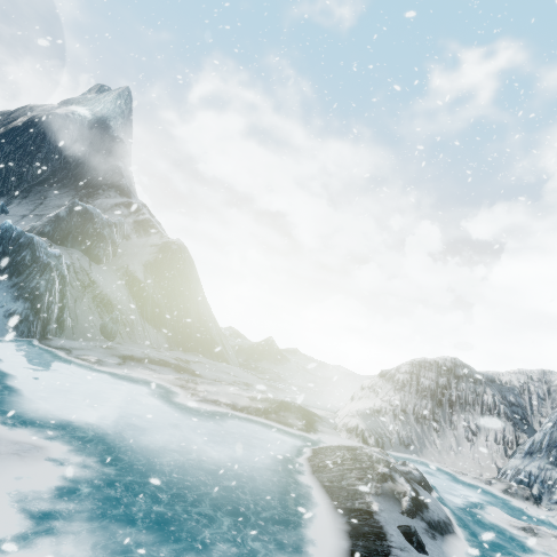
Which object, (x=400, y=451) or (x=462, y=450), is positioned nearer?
(x=400, y=451)

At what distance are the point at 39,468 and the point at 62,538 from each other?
1.94 m

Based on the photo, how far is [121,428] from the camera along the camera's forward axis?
10187 millimetres

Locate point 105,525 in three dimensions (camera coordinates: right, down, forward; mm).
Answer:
(-2659, 3824, 5459)

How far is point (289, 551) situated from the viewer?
5.91 metres

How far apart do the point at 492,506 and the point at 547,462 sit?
525cm

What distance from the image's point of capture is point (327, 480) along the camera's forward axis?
356 inches

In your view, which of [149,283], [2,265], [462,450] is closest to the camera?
[462,450]

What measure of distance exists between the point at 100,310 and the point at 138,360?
845 cm

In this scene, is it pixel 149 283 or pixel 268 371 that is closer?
pixel 149 283

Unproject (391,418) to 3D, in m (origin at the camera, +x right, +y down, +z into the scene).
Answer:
(5.60, 6.94, 17.50)

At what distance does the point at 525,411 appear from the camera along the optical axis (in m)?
19.0

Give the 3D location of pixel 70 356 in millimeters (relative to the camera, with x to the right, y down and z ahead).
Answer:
(-9920, 3784, 17498)

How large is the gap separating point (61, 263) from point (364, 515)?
80.6 ft

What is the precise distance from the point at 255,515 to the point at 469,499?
30.1 ft

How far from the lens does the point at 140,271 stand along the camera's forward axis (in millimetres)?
32535

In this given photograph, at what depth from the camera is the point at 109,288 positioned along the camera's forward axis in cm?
2850

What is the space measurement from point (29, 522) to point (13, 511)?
0.30 metres

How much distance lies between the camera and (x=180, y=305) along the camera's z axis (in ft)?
110

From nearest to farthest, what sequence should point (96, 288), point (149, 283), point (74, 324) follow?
point (74, 324)
point (96, 288)
point (149, 283)

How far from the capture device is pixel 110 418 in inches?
428

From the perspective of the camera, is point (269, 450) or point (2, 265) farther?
point (2, 265)

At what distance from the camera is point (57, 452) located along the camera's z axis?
23.5 feet
